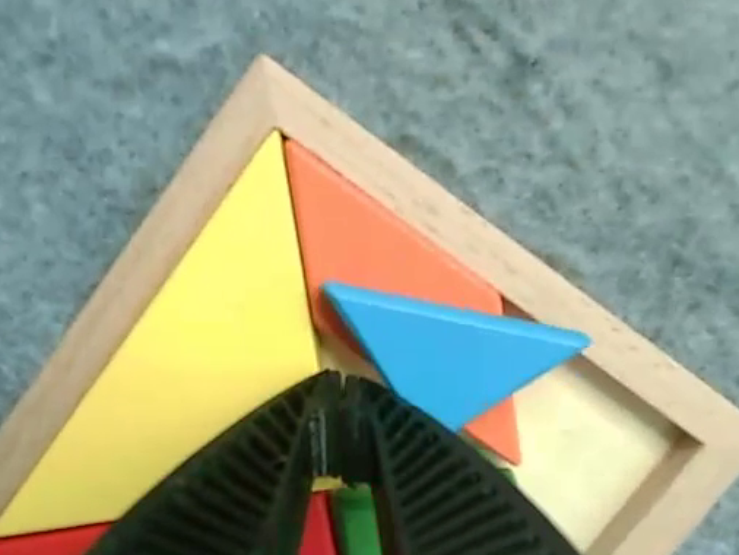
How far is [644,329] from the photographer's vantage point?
0.437 ft

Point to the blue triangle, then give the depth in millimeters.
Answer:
[452,345], 111 millimeters

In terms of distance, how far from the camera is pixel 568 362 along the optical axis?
0.432 feet

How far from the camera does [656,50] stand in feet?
0.413

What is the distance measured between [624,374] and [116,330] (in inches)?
3.82

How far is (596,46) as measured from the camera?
12.6cm

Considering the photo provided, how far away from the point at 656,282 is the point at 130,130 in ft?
0.356

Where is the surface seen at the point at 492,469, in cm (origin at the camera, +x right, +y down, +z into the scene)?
(1.8, 2.8, 9.8)

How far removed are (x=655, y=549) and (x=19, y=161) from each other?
0.148m

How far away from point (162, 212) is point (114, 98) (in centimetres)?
2.6

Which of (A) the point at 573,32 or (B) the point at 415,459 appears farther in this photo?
(A) the point at 573,32

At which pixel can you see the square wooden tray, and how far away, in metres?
[488,256], 0.123 metres

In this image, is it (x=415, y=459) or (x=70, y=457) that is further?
(x=70, y=457)

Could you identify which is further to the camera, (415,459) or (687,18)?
(687,18)

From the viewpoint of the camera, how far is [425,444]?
10.4 centimetres

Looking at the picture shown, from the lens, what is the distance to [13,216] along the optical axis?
0.433 feet

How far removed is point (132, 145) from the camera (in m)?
0.130

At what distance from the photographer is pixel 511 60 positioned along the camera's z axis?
0.416ft

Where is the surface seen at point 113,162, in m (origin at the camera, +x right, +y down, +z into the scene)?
(-0.050, -0.022, 0.131)
